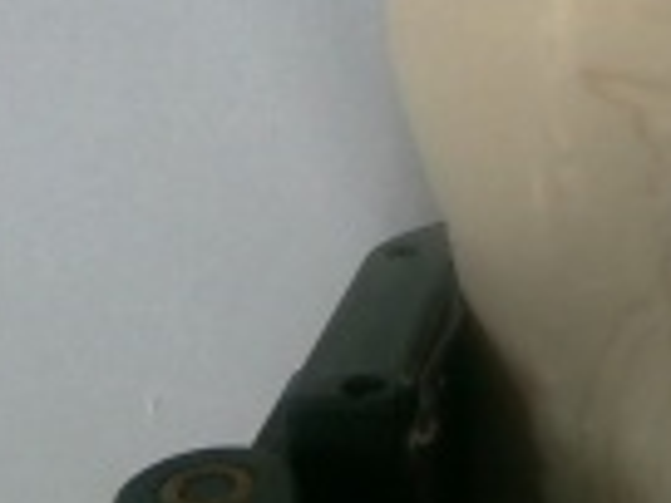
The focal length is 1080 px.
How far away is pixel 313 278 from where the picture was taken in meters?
0.12

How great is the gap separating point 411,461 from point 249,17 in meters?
0.06

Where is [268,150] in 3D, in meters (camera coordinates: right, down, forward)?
(-0.006, -0.010, 0.114)

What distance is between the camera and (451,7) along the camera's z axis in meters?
0.07

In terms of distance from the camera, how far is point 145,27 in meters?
0.11

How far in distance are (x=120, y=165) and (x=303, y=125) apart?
20 millimetres

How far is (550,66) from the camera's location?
6.4cm

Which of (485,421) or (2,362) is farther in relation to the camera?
(2,362)

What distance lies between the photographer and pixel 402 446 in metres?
0.07

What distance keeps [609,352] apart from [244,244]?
0.06 metres

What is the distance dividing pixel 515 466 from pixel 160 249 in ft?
0.18

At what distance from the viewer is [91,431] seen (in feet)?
0.42

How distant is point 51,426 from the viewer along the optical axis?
0.13m

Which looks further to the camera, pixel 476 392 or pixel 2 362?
pixel 2 362

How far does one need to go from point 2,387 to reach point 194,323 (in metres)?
0.02

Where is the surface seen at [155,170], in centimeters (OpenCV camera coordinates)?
(-1.8, -0.8, 11.7)

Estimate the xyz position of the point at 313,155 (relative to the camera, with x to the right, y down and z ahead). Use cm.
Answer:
(-0.2, -1.0, 11.3)

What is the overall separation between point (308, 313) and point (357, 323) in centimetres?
3.6

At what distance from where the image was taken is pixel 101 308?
12.3 centimetres

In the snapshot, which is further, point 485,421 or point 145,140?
point 145,140

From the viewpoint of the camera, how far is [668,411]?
66 mm
